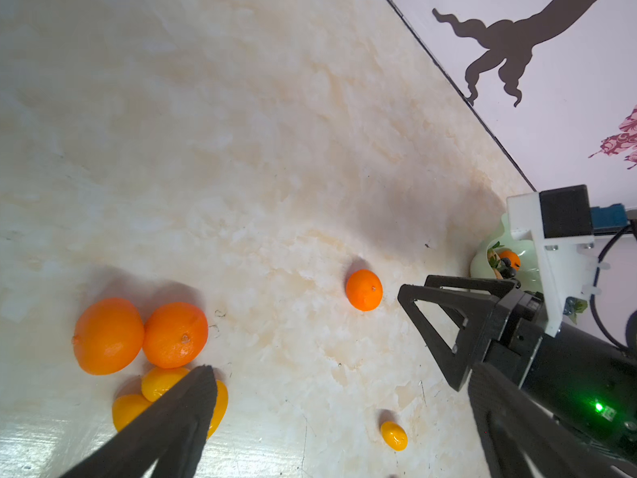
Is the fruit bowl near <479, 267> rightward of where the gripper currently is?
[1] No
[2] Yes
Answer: [2] Yes
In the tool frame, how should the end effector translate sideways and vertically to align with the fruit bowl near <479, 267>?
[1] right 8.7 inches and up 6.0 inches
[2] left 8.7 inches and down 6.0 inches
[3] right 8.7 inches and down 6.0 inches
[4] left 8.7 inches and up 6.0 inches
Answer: [3] right 8.7 inches and down 6.0 inches
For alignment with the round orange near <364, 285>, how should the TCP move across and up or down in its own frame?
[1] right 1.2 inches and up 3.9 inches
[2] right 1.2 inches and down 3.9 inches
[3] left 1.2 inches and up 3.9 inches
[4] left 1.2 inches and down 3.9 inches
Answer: [2] right 1.2 inches and down 3.9 inches
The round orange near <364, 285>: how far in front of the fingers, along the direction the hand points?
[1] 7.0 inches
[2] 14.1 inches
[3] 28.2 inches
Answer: [1] 7.0 inches
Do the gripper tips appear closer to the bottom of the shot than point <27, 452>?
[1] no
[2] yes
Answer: [1] no
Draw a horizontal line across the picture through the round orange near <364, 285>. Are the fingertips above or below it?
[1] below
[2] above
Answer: [1] below
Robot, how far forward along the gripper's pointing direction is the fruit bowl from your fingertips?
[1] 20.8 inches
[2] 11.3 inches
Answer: [2] 11.3 inches
